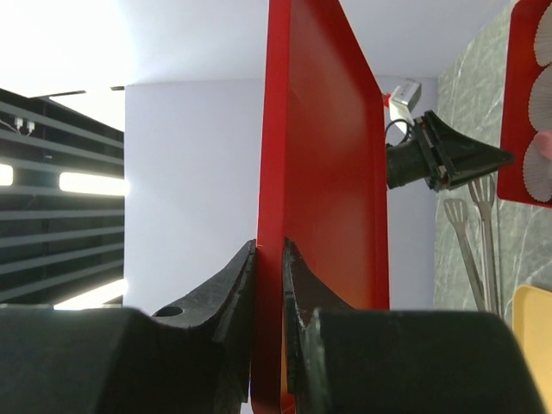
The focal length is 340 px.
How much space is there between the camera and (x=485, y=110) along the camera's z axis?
614 millimetres

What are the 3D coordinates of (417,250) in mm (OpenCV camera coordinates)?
(352, 118, 882)

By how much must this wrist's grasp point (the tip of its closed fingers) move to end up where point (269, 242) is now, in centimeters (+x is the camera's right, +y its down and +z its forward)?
(0.1, -0.4, -2.2)

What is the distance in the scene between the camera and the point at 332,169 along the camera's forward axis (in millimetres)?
219

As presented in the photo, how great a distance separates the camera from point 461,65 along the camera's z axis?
724 millimetres

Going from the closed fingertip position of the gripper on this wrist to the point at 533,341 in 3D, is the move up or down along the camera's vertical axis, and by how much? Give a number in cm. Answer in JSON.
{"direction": "down", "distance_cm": 16.7}

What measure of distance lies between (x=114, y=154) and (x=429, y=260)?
2858 millimetres

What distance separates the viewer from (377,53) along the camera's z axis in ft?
2.498

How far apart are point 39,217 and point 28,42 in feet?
6.166

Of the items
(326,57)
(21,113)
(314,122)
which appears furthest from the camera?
(21,113)

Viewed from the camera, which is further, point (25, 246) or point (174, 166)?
point (25, 246)

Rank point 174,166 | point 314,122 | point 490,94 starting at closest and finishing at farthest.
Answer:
point 314,122, point 490,94, point 174,166

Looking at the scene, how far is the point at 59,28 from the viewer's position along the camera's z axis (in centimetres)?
67.1

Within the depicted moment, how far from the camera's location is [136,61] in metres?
0.837

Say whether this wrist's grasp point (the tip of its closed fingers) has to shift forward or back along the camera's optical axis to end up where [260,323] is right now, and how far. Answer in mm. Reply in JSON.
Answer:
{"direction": "back", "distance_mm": 32}

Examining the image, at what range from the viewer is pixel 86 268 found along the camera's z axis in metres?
2.641

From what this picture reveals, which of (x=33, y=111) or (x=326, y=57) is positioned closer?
(x=326, y=57)

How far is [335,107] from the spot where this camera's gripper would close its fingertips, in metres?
0.129

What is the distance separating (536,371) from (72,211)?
2.789m

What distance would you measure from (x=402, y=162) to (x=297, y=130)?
12.91 inches

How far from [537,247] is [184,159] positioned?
0.836 m

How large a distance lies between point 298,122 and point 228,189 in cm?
79.7

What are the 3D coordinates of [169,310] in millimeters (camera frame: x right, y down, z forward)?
(-24, 23, 72)

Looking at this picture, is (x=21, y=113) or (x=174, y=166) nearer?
(x=174, y=166)

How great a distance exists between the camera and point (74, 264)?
8.262ft

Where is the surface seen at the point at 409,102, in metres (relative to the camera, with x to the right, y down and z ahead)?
(0.179, -0.146, 0.477)

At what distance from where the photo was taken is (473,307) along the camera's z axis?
25.41 inches
